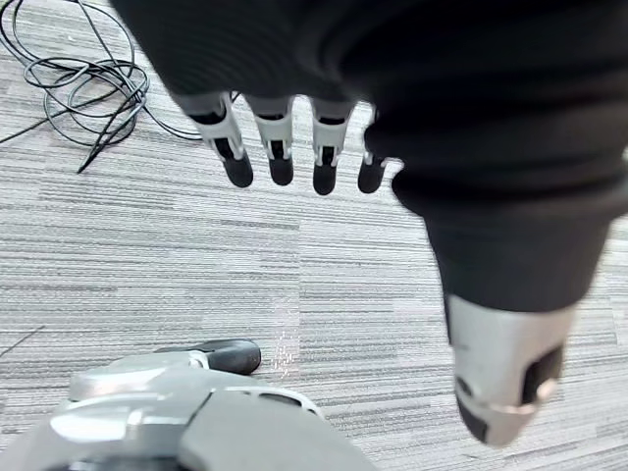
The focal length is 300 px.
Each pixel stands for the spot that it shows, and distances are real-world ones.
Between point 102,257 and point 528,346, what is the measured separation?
1.969 ft

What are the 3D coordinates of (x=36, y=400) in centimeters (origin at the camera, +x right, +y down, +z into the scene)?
(-42.9, 23.6, 43.9)

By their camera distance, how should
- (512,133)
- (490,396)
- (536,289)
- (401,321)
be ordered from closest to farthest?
(512,133), (536,289), (490,396), (401,321)

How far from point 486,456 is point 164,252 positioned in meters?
0.79

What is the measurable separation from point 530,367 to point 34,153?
0.71m

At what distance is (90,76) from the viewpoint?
0.53 meters

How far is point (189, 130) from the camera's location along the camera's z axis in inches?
22.72

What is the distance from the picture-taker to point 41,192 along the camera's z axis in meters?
0.49

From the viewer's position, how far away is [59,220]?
49.5cm

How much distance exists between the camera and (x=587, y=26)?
0.05 m

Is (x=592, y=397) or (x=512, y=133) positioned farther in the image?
(x=592, y=397)

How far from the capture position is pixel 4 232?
470mm

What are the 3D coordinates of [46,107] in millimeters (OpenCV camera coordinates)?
(-477, -237, 509)

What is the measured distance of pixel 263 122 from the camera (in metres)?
0.12

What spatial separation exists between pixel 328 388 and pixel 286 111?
0.57 metres

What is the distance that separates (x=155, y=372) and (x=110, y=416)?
54mm

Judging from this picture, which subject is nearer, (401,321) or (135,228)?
(135,228)

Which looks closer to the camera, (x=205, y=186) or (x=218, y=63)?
(x=218, y=63)

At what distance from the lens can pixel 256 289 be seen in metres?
0.57

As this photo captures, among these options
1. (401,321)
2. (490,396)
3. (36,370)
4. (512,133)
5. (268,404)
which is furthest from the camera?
(401,321)

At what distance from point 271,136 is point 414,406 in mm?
659

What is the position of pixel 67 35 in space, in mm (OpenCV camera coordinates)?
(-467, -382, 535)

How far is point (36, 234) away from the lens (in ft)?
1.58
